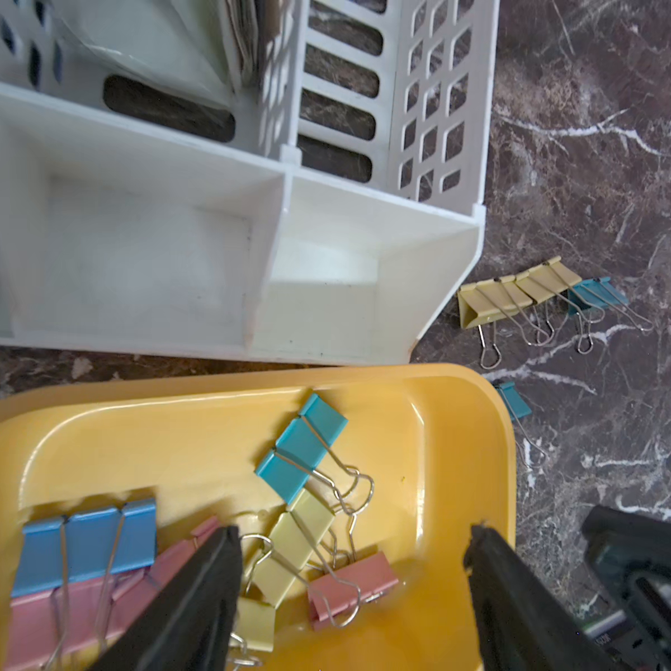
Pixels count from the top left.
how far ahead along the gripper direction is the pink clip at pixel (372, 574)
I need it in m. Answer in JSON. -> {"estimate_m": 0.076}
By how much, and which way, is the pink clip at pixel (372, 574) off to the side of the gripper? I need it in m. Answer in JSON. Positive means left. -> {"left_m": -0.011}
In gripper-forward terms, how far away is the blue clip at pixel (40, 555) from the tips? I need it in m. Answer in JSON. -> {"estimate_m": 0.039}
From the wrist camera view, is the blue clip at pixel (40, 555) on the gripper's left side? Answer in JSON. -> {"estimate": true}
